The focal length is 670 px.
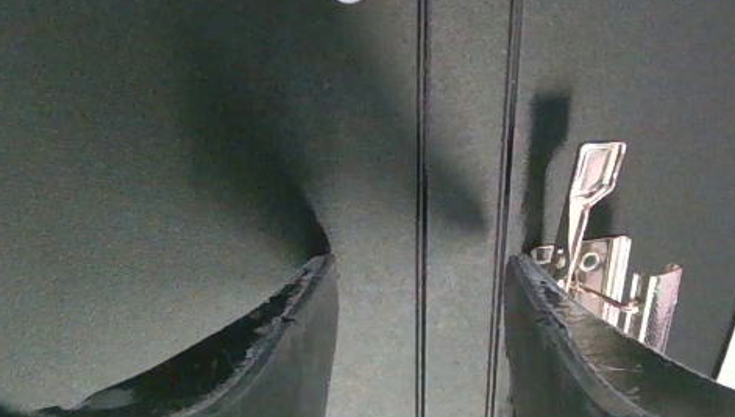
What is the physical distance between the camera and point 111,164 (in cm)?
13.5

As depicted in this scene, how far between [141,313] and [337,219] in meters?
0.047

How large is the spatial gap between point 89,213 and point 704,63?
141 millimetres

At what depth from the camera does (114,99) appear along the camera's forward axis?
0.427ft

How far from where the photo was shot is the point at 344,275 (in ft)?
0.517

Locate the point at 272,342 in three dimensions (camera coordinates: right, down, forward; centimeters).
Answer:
(-1.4, 1.9, 9.9)

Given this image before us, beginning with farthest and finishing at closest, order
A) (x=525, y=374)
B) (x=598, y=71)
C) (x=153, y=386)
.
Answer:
(x=598, y=71) → (x=525, y=374) → (x=153, y=386)

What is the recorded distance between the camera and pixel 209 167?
0.140 meters

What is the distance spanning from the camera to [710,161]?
16.6 cm

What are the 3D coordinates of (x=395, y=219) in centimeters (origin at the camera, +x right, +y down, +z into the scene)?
(0.7, 0.2, 15.4)

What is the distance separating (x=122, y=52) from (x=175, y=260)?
0.147 ft

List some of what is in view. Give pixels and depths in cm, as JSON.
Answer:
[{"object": "spine lines", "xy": [422, 285], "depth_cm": 16.3}, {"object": "clip", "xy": [603, 267], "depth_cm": 17.3}]

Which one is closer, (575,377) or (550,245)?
(575,377)

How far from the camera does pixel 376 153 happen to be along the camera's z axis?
5.75 inches

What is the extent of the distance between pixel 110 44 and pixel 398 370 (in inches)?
4.03

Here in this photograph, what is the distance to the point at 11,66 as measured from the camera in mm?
124

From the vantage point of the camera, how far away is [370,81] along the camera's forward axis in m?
0.139

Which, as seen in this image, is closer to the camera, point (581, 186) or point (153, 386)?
point (153, 386)
